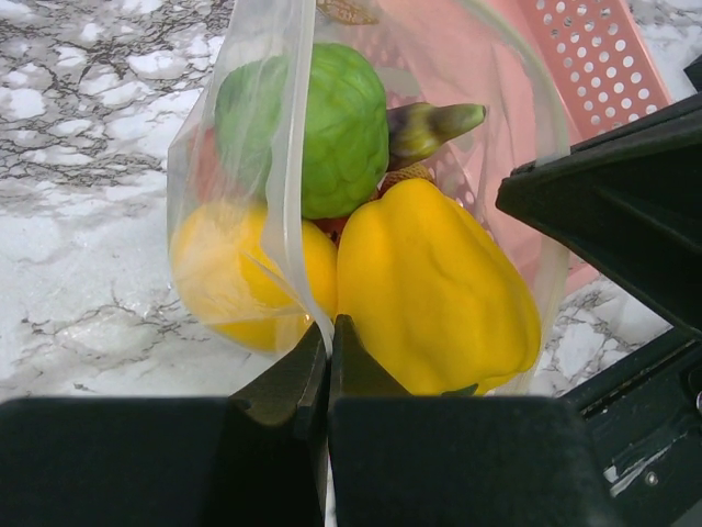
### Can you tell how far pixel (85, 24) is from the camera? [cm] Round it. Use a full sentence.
Pixel (85, 24) is at a depth of 30 cm.

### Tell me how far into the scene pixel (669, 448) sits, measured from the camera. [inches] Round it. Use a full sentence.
The camera is separated from pixel (669, 448) by 16 in.

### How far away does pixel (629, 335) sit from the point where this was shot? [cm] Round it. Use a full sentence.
Measured from the camera, pixel (629, 335) is 41 cm away.

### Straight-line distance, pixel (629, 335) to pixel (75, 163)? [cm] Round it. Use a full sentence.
Measured point to point, pixel (629, 335) and pixel (75, 163) are 49 cm apart.

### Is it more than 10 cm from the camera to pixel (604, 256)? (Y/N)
Y

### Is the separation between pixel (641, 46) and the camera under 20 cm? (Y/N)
N

